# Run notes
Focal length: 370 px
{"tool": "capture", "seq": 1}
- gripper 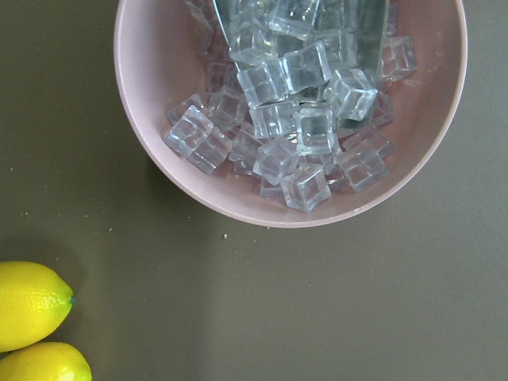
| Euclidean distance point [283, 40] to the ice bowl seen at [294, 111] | 4.2 centimeters |
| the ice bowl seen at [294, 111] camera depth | 22.2 centimeters |
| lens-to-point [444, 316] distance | 32.3 centimeters |
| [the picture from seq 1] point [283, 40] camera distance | 21.7 centimeters |
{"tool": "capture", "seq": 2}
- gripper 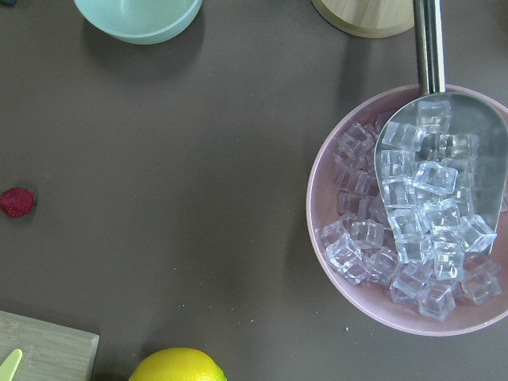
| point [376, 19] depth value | 39.0 centimeters |
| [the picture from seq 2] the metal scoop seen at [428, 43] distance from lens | 27.0 centimeters |
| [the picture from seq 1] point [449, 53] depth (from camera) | 22.1 centimeters |
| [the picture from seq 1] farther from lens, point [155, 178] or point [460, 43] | point [155, 178] |
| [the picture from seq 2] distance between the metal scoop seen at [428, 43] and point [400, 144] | 7.7 centimeters |
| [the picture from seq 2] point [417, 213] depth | 29.9 centimeters |
